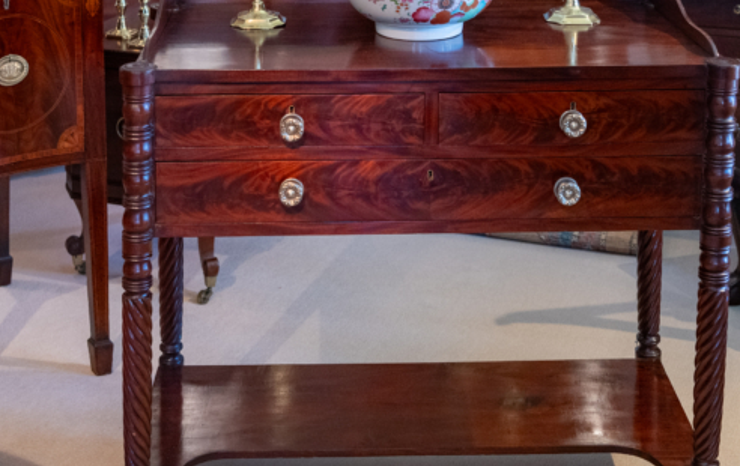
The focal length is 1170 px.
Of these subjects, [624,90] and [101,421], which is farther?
[101,421]

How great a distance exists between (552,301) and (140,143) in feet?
4.95

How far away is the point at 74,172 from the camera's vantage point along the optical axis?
9.55 feet

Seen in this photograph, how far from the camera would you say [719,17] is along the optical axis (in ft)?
9.86

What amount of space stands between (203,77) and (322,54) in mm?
208

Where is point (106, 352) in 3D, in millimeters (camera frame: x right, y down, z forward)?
(-584, 264, 2629)

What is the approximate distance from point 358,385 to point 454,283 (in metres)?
0.87

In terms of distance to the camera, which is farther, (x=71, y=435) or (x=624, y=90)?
(x=71, y=435)

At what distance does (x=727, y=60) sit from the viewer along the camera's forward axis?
1717mm

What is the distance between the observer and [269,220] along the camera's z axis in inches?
71.4

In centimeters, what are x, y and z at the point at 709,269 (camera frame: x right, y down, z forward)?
(53, 6, 182)

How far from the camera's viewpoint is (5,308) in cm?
297

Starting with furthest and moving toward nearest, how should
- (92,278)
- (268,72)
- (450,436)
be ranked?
(92,278)
(450,436)
(268,72)

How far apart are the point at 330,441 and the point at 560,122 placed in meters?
0.72

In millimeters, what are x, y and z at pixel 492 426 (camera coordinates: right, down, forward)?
(222, 349, 2115)

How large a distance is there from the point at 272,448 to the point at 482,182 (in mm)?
618

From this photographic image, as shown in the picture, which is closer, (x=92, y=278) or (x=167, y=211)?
(x=167, y=211)

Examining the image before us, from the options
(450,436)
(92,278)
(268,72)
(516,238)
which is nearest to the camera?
(268,72)

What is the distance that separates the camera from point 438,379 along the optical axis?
7.49 ft

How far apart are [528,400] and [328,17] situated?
80 centimetres

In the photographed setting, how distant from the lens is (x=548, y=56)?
181cm

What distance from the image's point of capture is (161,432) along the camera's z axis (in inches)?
82.6

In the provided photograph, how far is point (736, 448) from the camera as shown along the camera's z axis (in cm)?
232
